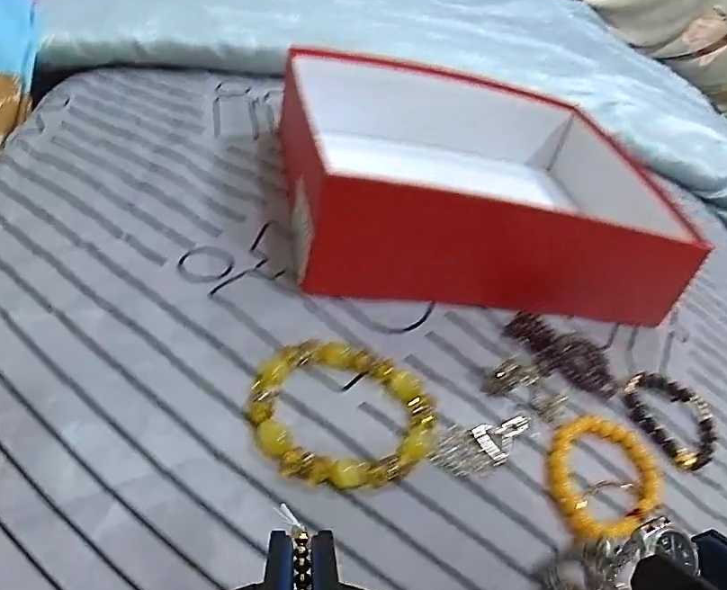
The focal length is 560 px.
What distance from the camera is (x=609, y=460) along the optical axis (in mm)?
231

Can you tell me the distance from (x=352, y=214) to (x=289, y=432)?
0.091 m

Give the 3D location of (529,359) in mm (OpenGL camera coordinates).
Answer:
(83, -29, -265)

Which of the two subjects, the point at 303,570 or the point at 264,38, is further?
the point at 264,38

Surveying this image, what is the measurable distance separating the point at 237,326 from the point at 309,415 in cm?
5.2

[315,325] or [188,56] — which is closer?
[315,325]

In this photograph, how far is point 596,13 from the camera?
114.1 centimetres

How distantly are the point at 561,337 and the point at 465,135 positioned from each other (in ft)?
0.654

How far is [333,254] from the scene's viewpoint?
0.239 m

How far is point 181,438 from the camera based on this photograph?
187 millimetres

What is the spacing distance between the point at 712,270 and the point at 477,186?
224mm

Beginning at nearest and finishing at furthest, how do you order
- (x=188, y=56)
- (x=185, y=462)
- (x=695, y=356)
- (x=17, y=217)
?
(x=185, y=462), (x=17, y=217), (x=695, y=356), (x=188, y=56)

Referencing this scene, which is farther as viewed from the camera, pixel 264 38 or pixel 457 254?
pixel 264 38

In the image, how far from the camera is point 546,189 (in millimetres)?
418

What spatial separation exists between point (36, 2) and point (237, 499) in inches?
23.01

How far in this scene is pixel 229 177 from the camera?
32.0 cm

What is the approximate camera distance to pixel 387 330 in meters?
0.253

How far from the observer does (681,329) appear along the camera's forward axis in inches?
12.89

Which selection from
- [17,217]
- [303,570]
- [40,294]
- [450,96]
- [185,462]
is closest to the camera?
[303,570]

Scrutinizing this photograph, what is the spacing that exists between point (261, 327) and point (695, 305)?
31.4cm

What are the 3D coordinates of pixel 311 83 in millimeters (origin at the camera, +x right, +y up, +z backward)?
(-32, 147, -362)

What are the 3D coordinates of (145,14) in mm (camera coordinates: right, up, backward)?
(-193, 277, -450)

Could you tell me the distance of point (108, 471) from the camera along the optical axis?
169mm
